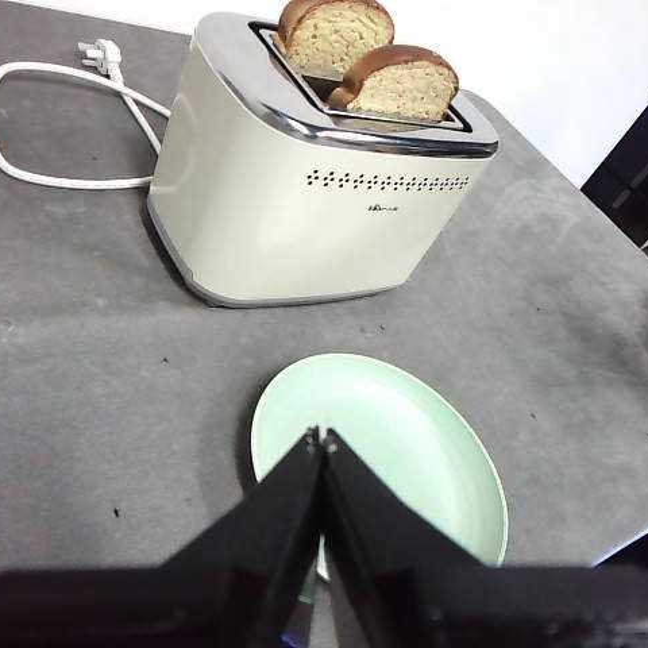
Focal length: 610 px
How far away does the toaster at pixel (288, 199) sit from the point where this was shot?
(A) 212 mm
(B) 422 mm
(B) 422 mm
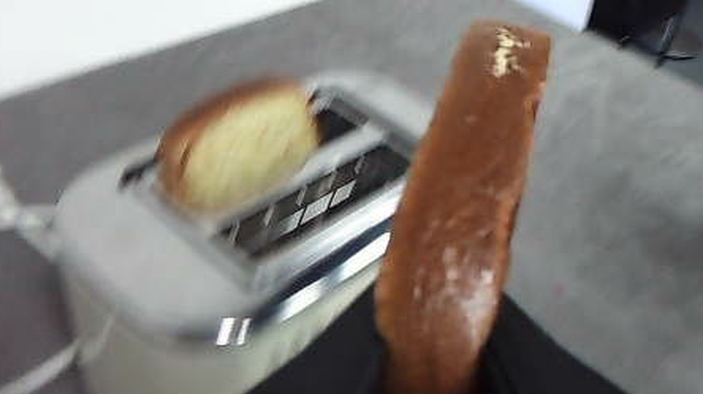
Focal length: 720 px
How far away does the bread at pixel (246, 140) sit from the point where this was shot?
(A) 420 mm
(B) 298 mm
(A) 420 mm
